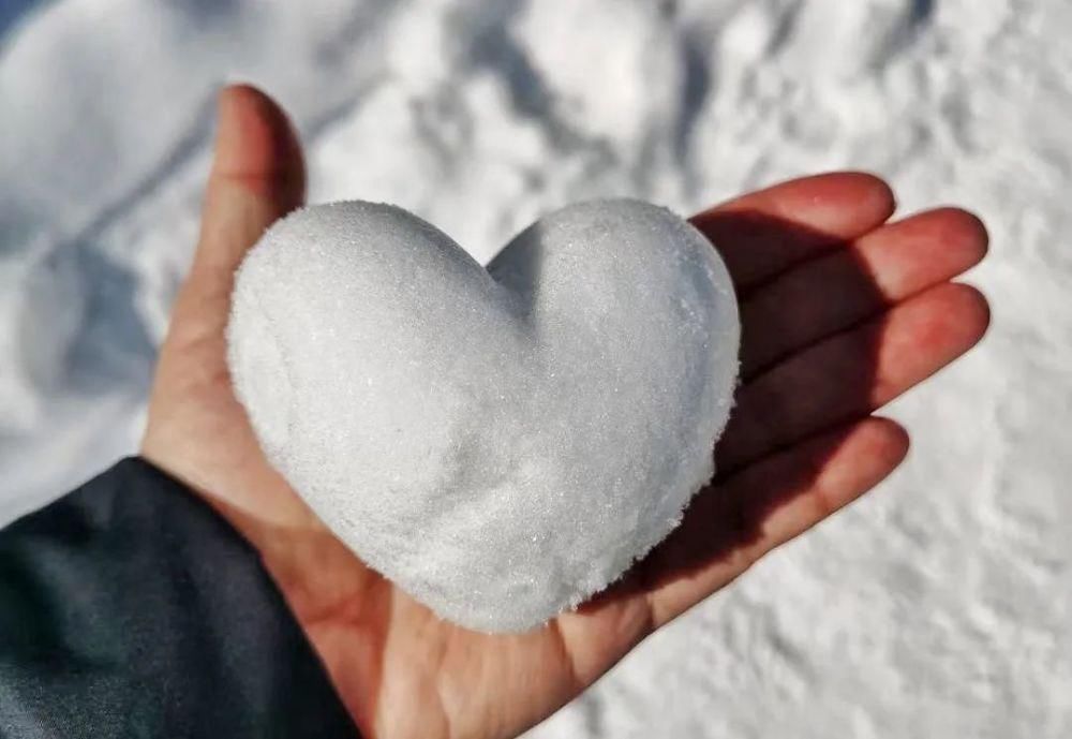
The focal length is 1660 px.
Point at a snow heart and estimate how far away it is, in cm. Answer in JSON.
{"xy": [490, 394], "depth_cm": 33.1}
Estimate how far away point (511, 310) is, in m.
0.338
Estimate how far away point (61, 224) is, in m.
0.461
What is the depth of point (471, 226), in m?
0.459
